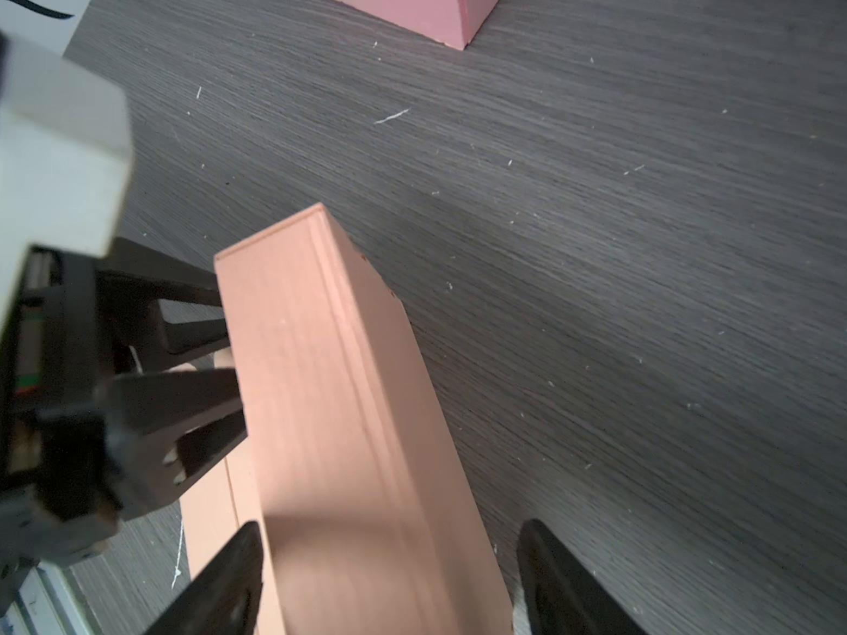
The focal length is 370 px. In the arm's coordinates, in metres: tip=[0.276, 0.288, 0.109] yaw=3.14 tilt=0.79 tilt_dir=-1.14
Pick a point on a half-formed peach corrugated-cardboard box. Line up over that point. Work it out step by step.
Half-formed peach corrugated-cardboard box: pixel (346, 474)
Where the gripper would land: (389, 538)
Offset right in the picture ≈ -0.008 m
Offset up in the picture ≈ 0.015 m
Picture right, in the arm's axes = (cos(yaw), sin(yaw)) = (cos(3.14), sin(3.14)) = (-1.000, 0.002)
Picture up, in the arm's axes = (-sin(yaw), cos(yaw)) = (-0.002, -1.000)
Move = offset right × picture right + offset up × picture up = -0.008 × (-1.000, 0.002) + 0.015 × (-0.002, -1.000) = (0.008, -0.015) m
New position = tip + move = (0.276, 0.288) + (0.008, -0.015) = (0.284, 0.273) m
Distance to move = √(0.008² + (-0.015)²) = 0.017 m
Already lined up (within 0.02 m)? 0.017 < 0.02, so yes
